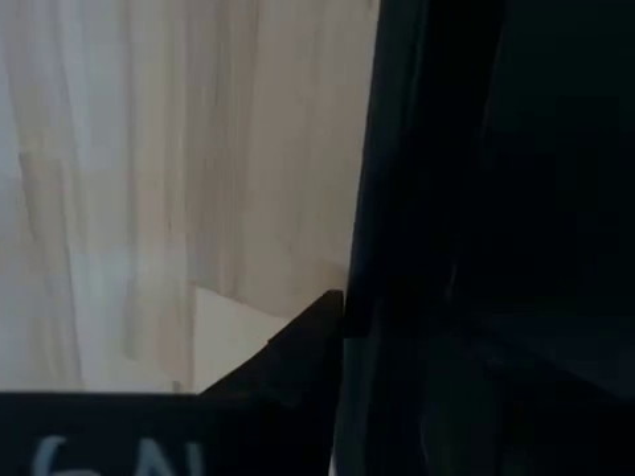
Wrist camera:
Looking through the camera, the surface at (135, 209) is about 156 mm away.
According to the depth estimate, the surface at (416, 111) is 100 mm from the camera.
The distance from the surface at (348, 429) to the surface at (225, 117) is 101 mm.
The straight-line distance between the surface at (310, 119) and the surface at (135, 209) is 77 mm.
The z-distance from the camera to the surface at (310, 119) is 116 mm.
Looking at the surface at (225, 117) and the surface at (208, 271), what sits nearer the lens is the surface at (225, 117).
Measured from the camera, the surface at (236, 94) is 125 mm away.
